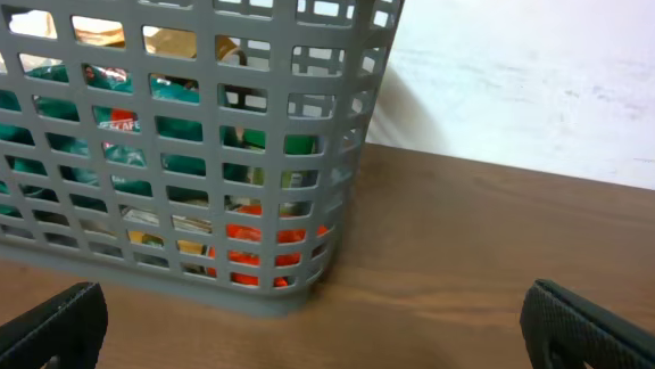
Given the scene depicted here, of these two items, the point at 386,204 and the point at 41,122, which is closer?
the point at 41,122

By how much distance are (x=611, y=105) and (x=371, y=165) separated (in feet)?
1.204

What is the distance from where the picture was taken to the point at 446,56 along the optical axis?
0.550 metres

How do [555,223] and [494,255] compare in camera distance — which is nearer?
[494,255]

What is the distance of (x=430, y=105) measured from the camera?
0.591 metres

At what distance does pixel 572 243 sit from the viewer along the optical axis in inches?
17.71

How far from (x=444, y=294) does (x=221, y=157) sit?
0.835 ft

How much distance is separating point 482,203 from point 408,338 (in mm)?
267

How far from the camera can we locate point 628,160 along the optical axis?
0.587m

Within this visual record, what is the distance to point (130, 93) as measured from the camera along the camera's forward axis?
19.3cm

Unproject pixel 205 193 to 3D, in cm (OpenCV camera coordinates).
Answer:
(-7.9, 0.5, 23.8)

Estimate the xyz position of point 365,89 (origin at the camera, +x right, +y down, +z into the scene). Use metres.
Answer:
(0.020, -0.051, 0.197)

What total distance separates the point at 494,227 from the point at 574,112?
25.7 centimetres

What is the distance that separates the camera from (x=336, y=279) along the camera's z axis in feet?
1.161

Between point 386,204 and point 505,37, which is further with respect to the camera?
point 505,37

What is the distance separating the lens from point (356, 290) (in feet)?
1.129

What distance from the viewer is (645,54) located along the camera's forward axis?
0.511m
